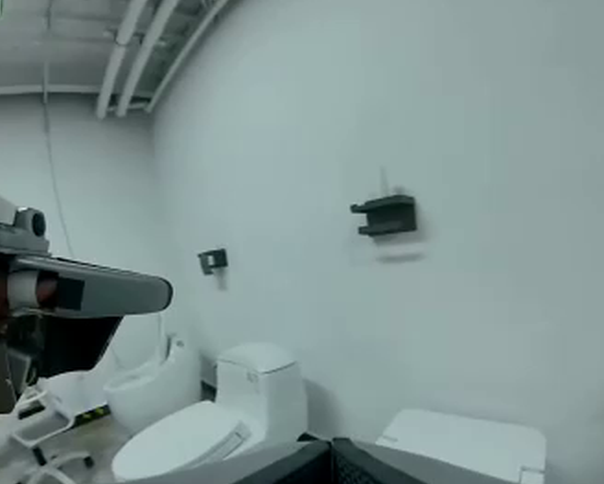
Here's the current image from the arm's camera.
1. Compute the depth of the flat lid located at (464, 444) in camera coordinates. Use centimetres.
That's 45.6 centimetres.
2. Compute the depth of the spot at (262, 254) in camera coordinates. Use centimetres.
That's 132.1 centimetres.
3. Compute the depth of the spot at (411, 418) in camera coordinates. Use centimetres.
That's 60.8 centimetres.
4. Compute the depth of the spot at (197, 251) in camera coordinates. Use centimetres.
That's 183.0 centimetres.
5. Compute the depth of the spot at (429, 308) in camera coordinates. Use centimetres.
That's 74.7 centimetres.
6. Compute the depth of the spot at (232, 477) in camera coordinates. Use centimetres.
That's 6.2 centimetres.
